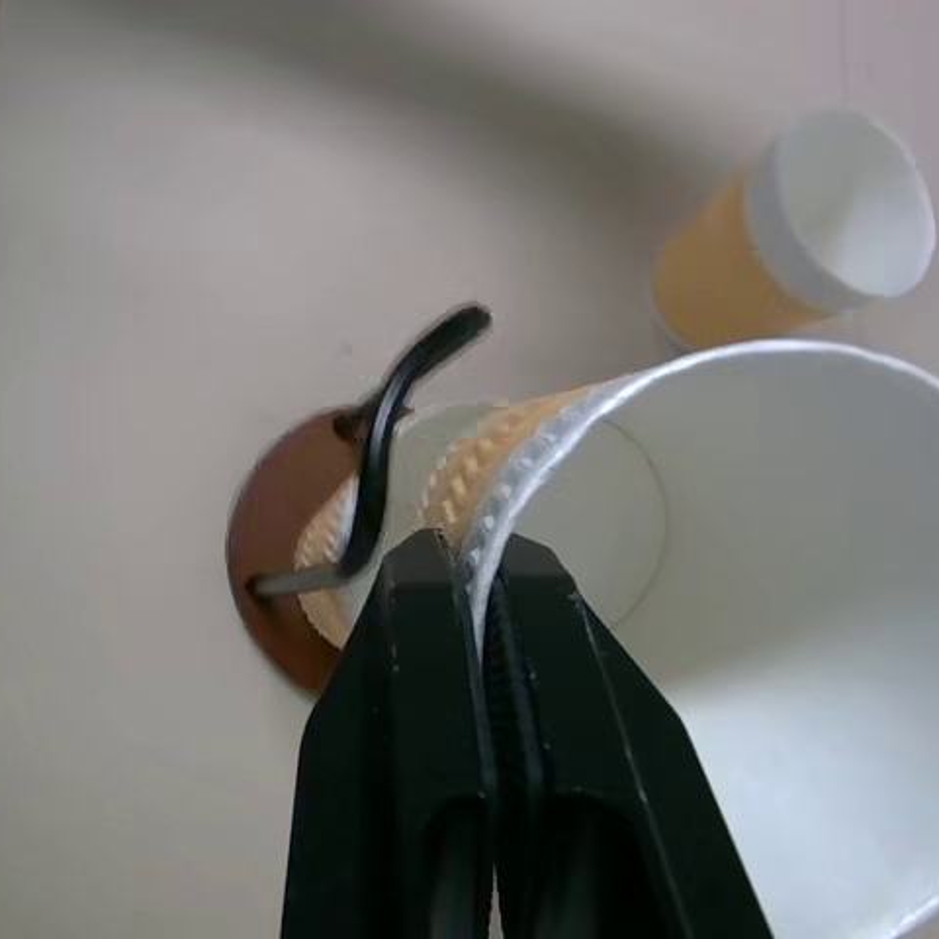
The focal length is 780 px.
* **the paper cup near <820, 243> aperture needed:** 6.4 cm
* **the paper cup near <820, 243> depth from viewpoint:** 29.8 cm
